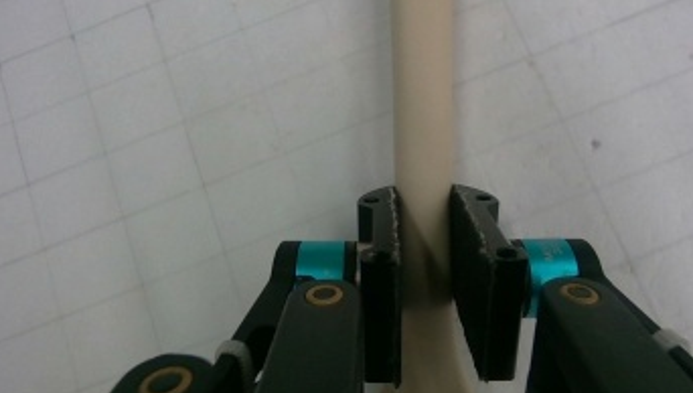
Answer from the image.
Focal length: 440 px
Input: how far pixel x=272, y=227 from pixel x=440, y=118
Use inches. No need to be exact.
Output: Taking depth into account, pixel x=272, y=227 and pixel x=440, y=118 are 2 inches apart.
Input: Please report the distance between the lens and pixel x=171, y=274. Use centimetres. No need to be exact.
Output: Looking through the camera, pixel x=171, y=274 is about 12 centimetres away.
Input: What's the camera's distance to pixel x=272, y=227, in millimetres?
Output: The z-distance from the camera to pixel x=272, y=227 is 117 millimetres.
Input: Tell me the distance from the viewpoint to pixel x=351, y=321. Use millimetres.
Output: Seen from the camera, pixel x=351, y=321 lies at a depth of 60 millimetres.
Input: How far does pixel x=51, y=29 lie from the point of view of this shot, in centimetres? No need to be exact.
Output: The distance from the camera to pixel x=51, y=29 is 14 centimetres.
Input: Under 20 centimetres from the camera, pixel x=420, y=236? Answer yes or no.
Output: Yes.
